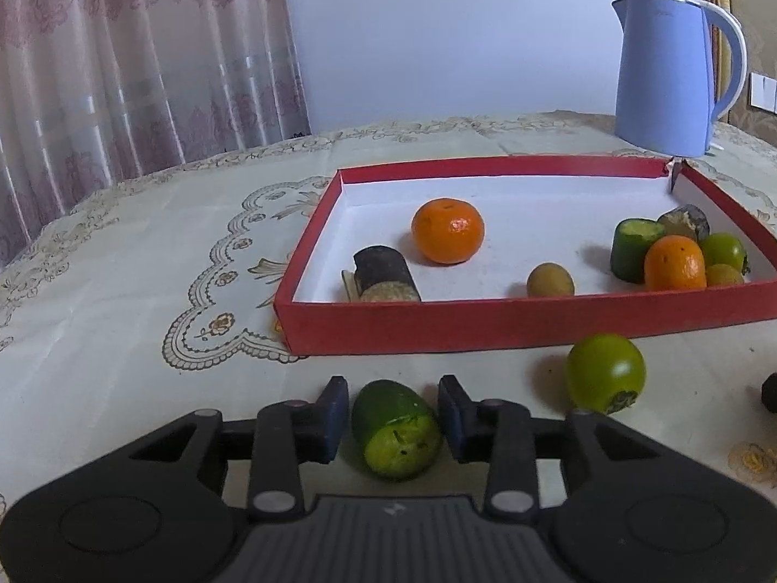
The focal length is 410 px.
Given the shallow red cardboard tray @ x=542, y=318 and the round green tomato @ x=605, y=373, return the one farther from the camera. The shallow red cardboard tray.
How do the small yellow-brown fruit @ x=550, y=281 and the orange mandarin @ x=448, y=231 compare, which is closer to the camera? The small yellow-brown fruit.
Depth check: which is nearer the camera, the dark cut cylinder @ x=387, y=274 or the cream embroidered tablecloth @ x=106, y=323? The dark cut cylinder.
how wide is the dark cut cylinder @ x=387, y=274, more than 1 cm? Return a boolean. True
